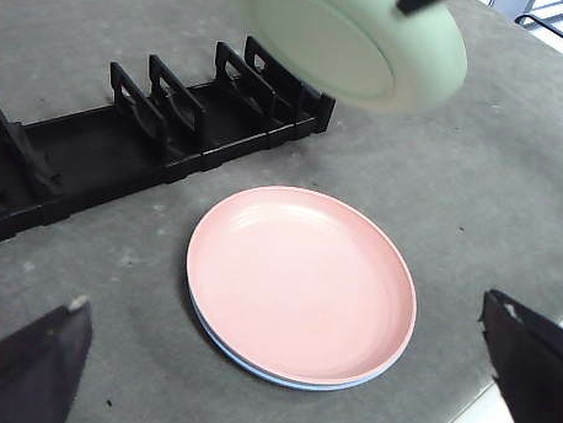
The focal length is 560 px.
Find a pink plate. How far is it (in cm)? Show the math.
Pixel: (301, 284)
Edges: (191, 235), (407, 343)
Apparent size = √((407 − 191)² + (343 − 235)²) = 241 px
True size ≈ 20.0 cm
Depth = focal length × true size / apparent size = 560 × 20.0 / 241 = 46.5 cm
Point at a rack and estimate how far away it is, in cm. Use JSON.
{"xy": [119, 144], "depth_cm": 57.9}
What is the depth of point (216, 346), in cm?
44.8
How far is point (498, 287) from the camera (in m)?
0.561
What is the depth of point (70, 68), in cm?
66.1
